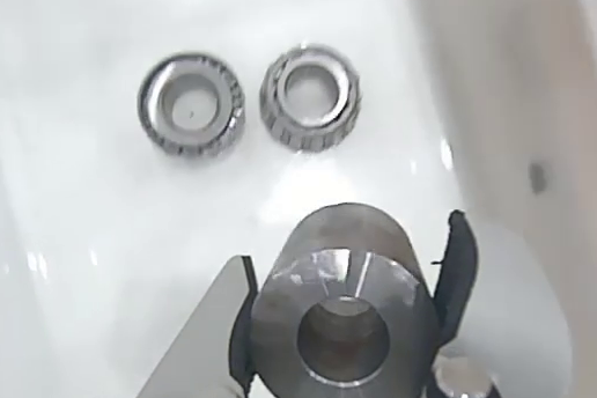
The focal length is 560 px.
### I'd like the distance from the camera to the small silver bushing at pixel x=324, y=297.
roughly 11.1 cm

### Would a ruler show the steel bushing at pixel x=309, y=94 as wider than 5 cm? Reply YES or NO.
NO

### Depth reading at the steel bushing at pixel x=309, y=94?
roughly 20.5 cm

